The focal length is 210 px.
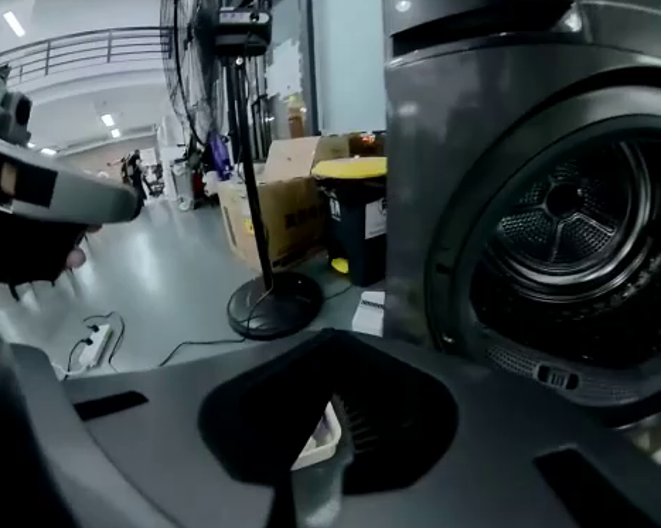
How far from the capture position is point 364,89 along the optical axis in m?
1.144

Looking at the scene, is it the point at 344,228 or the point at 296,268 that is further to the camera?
the point at 296,268

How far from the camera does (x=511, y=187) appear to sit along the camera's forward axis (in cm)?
15.2

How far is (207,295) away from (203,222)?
142.6 centimetres

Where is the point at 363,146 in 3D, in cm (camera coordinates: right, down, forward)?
(23.9, -86.1, 141.7)

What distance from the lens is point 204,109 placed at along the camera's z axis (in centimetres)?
219.6

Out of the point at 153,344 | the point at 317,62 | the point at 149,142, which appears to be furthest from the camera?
the point at 149,142

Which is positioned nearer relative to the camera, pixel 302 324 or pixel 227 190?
pixel 302 324

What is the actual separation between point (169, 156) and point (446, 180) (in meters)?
5.195

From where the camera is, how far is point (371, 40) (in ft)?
3.015

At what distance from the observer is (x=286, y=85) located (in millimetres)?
1551

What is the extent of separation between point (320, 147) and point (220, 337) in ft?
3.382

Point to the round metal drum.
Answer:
(588, 235)

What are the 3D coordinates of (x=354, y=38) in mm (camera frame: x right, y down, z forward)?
(154, -1516, 980)

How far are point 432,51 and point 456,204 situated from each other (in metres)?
0.156

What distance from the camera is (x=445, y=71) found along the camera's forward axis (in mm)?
134

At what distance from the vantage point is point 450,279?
237 mm

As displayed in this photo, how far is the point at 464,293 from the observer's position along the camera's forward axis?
241 millimetres
